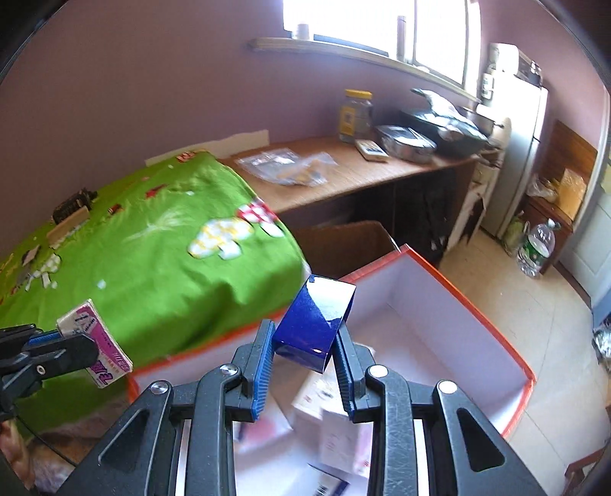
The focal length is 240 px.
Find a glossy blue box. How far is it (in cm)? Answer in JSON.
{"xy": [304, 336], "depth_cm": 10.1}
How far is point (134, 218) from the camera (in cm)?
24.8
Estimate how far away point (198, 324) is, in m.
0.16
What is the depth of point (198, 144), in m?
0.45
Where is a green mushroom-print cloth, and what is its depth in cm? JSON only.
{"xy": [162, 300], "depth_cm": 16.0}
